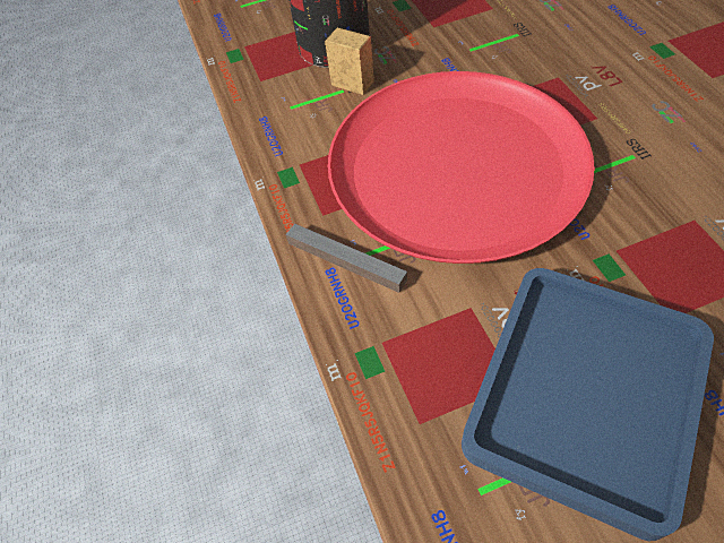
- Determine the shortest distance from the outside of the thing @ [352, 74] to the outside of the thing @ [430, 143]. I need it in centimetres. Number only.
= 2.3
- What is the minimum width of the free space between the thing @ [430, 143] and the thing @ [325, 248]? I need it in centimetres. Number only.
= 1.1
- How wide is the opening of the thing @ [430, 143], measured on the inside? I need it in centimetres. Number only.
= 20.9
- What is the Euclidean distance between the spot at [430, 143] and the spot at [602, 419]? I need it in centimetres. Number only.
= 26.5
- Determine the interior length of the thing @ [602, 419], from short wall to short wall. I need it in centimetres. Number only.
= 13.1
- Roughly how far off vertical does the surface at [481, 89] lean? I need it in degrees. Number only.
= 61
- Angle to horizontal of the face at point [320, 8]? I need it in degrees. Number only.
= 90
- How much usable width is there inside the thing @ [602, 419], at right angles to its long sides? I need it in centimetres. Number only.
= 11.0
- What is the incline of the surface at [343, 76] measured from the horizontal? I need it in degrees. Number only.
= 90
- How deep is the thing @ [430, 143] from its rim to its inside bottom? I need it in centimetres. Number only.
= 1.4
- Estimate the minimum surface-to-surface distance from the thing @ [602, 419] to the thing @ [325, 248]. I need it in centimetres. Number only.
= 7.8
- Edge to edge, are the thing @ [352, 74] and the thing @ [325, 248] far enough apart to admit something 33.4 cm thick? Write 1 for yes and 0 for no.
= 0
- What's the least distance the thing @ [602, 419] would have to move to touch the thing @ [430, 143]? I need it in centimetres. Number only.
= 1.5
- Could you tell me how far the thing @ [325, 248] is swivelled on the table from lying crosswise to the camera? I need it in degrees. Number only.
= 30
